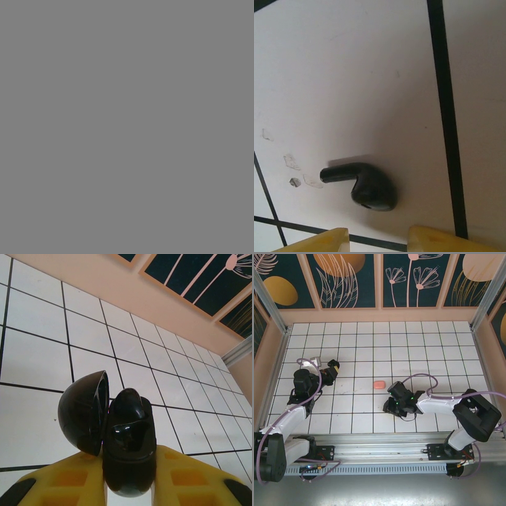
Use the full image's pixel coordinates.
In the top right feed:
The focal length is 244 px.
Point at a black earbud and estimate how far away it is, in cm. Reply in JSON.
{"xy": [367, 184], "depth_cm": 8.4}
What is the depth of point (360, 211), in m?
0.100
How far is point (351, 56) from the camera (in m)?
0.078
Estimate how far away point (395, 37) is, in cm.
6.9
